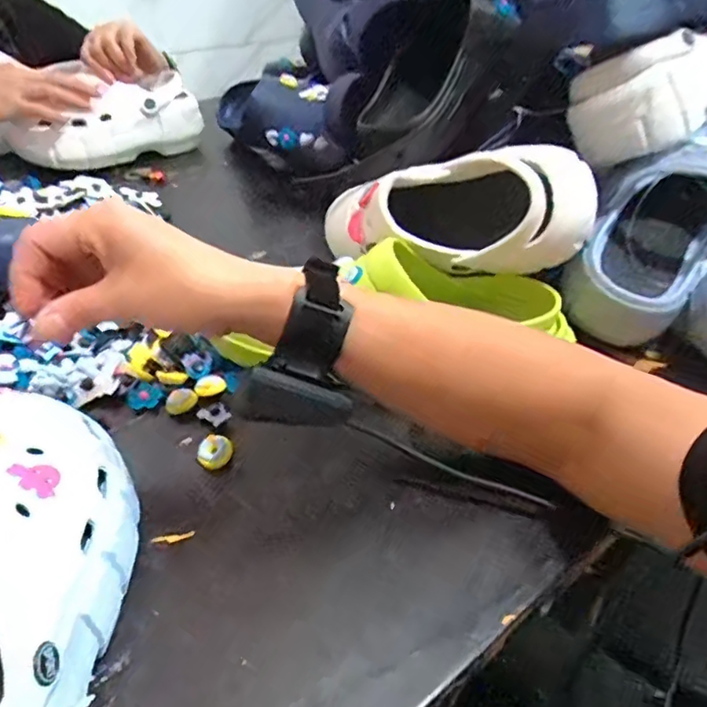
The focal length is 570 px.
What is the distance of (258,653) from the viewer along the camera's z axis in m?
0.309

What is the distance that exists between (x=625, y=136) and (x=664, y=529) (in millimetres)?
373

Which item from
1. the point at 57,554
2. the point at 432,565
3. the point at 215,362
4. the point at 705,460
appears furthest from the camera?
the point at 215,362

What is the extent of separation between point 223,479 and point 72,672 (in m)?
0.153

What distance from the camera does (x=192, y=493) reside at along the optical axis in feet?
1.246

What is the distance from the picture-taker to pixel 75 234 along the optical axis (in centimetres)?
30.4

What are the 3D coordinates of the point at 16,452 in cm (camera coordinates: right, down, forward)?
(-17.2, 5.1, 29.3)

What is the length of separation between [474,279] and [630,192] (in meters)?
0.153

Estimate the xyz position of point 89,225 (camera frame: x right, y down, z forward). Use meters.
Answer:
(-0.139, -0.067, 0.303)

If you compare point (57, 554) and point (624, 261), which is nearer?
point (57, 554)

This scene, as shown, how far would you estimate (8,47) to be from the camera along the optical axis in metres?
0.876

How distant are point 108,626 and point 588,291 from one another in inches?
15.84

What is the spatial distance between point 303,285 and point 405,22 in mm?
374

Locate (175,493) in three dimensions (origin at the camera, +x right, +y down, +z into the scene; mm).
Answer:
(-118, 93, 380)

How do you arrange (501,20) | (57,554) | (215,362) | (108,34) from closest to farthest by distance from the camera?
(57,554) → (215,362) → (501,20) → (108,34)

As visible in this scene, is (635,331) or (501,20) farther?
(501,20)

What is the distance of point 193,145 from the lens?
0.891 m

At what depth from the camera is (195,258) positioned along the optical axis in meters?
0.326

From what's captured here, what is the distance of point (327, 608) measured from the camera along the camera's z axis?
0.333 meters

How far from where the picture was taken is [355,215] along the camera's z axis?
1.726 ft

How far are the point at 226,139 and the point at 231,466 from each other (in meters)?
0.641

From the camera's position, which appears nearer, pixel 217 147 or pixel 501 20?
pixel 501 20

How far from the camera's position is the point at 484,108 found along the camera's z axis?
0.590 metres
